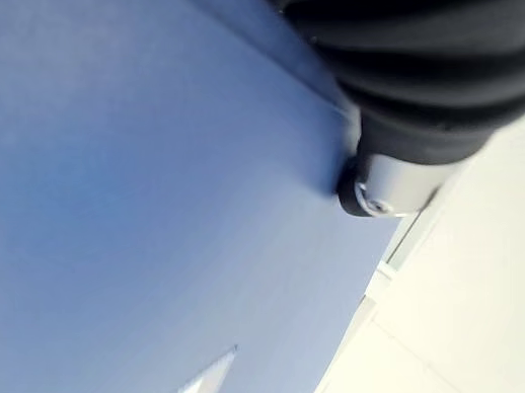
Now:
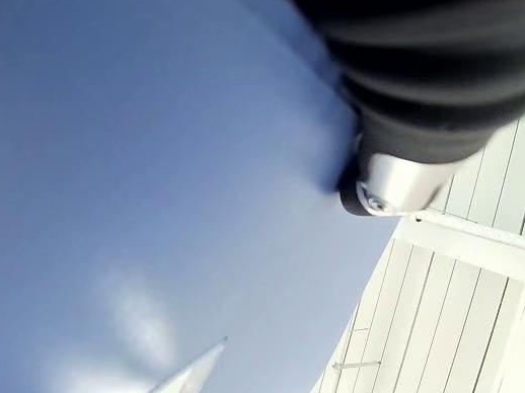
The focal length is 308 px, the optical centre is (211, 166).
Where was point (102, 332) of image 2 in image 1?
out of view
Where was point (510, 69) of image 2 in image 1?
on the gripper
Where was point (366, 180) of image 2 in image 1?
on the gripper
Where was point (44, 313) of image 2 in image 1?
out of view
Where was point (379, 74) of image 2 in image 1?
on the gripper
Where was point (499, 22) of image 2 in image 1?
on the gripper
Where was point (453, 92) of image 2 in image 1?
on the gripper
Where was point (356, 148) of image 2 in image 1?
on the gripper
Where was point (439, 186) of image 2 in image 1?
on the gripper
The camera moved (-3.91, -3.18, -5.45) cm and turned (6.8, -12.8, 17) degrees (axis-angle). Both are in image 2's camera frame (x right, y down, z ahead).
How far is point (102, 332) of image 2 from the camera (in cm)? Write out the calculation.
In image 1: out of view, so can't triangulate
Estimated depth ≈ 7.1 cm
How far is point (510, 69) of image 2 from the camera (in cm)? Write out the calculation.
In image 1: it moves with the camera, so can't triangulate
Estimated depth ≈ 3.6 cm
